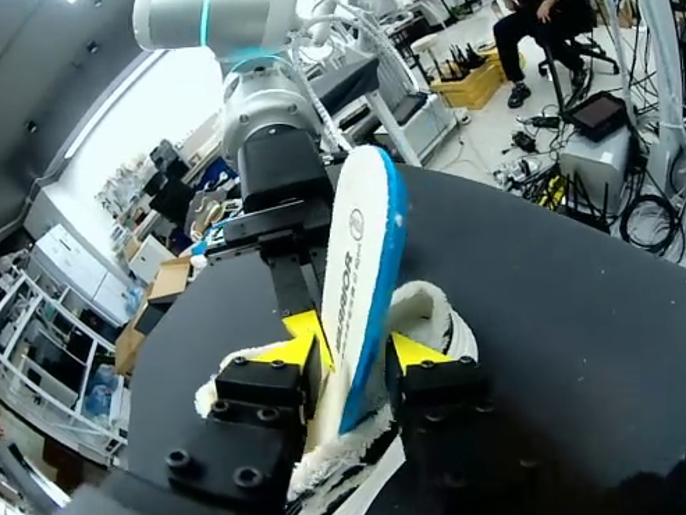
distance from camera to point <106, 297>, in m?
2.958
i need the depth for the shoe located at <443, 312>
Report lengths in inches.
6.1
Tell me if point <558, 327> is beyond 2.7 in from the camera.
Yes.
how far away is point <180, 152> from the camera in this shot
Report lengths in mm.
3549
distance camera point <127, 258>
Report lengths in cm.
325.3
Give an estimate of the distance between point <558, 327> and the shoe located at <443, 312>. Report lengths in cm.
8.0
